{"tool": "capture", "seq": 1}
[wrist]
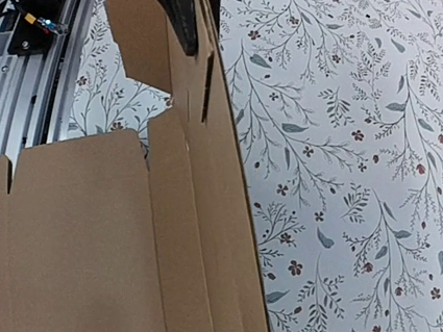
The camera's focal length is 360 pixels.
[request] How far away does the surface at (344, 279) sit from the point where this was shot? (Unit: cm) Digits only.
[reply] 38.3
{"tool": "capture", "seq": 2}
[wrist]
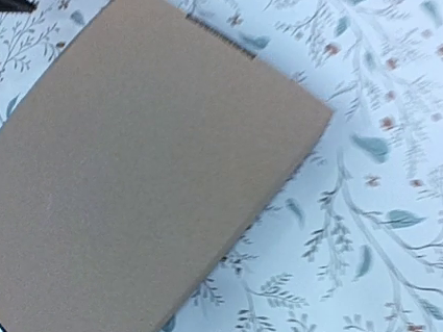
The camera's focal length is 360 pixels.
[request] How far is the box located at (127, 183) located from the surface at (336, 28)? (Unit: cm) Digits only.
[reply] 21.7
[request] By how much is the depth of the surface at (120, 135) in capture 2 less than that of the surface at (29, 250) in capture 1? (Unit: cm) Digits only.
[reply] 14.1
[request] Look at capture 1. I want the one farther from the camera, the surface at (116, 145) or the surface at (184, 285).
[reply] surface at (116, 145)
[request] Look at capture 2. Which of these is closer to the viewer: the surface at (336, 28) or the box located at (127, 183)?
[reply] box located at (127, 183)
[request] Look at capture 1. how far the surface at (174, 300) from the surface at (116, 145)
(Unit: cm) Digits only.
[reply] 18.5
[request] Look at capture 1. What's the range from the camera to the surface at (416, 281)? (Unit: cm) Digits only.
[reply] 38.7
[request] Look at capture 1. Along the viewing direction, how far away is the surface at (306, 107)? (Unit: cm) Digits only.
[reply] 46.1
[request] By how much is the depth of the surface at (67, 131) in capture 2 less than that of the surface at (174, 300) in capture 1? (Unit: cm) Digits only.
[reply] 10.2
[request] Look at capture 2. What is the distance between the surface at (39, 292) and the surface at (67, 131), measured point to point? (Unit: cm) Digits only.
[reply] 10.9
